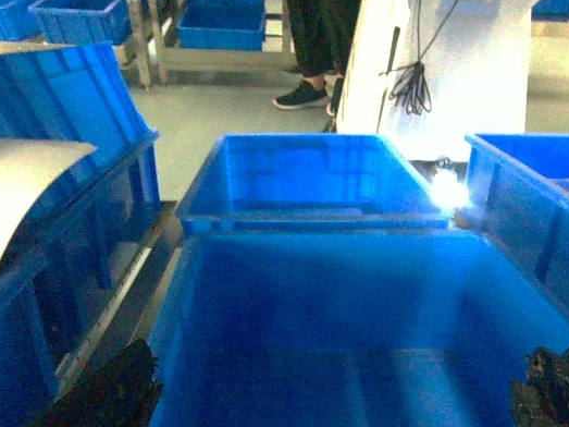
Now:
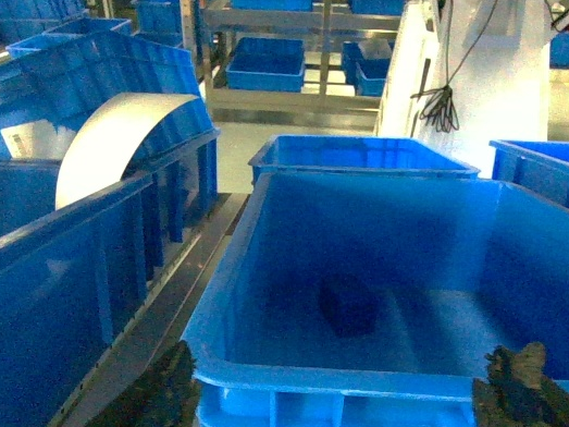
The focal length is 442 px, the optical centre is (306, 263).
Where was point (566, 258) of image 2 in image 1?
hidden
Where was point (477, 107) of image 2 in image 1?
[451, 84]
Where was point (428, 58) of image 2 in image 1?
[397, 26]
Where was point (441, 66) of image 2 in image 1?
[411, 39]
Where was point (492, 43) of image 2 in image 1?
[469, 9]
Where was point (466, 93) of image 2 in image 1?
[439, 66]
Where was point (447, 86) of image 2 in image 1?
[419, 62]
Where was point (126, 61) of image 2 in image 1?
[6, 92]
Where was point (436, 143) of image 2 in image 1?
[407, 126]
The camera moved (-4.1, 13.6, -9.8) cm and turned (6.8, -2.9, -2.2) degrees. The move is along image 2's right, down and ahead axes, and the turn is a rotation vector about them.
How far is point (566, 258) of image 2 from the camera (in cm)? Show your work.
Match in image 1: hidden, so can't triangulate
Depth by eye ≈ 42.8 cm
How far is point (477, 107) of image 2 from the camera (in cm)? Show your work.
Match in image 1: (451, 84)
Lens distortion: small
Without the rotation = (451, 84) rotated by (-6.8, 2.9, 2.2) degrees = (476, 146)
Disparity in y = 146 - 107 = 39 px
Pixels from centre = 146 - 263 = -117 px
Depth = (focal length × move down - pixels from centre × move ahead) / disparity = (442 × 13.6 - (-117) × (-9.8)) / 39 = (6011.2 - 1146.6) / 39 = 4864.6 / 39 = 124.7 cm
